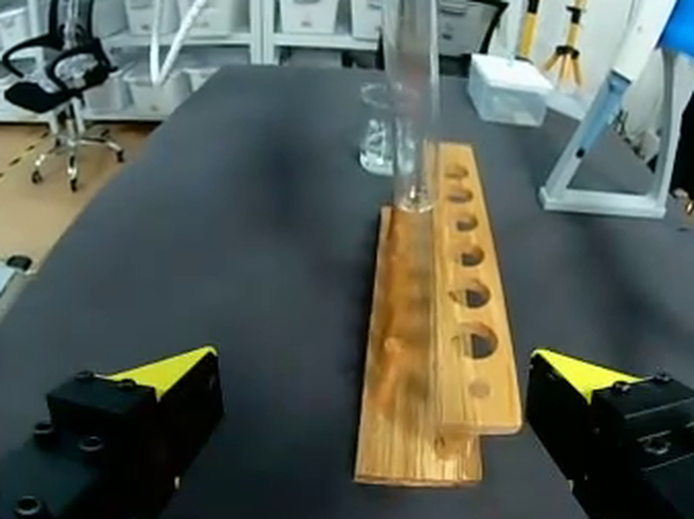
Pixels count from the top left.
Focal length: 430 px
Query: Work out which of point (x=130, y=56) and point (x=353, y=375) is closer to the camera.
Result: Point (x=353, y=375).
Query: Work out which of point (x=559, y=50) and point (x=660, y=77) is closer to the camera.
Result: Point (x=559, y=50).
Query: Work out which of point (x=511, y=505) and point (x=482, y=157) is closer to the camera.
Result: Point (x=511, y=505).
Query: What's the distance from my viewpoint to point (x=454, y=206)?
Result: Around 27.0 centimeters.
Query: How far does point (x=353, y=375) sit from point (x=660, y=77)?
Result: Around 287.7 centimeters.
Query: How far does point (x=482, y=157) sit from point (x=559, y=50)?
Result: Around 172.2 centimeters.
